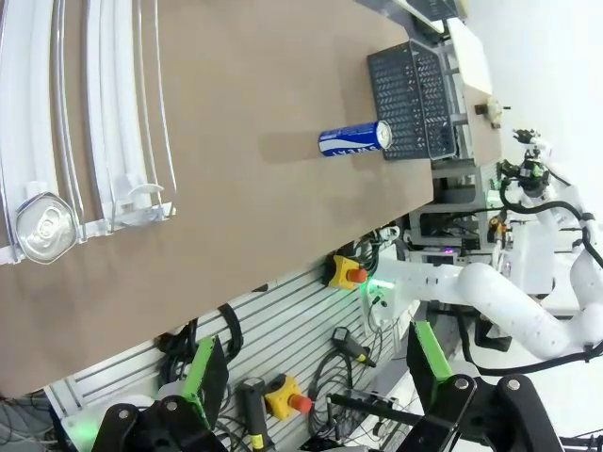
Edge to edge, how wide is the mid-table can? About 2.0 in.
What's the depth to the dispenser? About 13.7 in.
Checking: how far is the mid-table can from my camera right now? About 23.1 in.
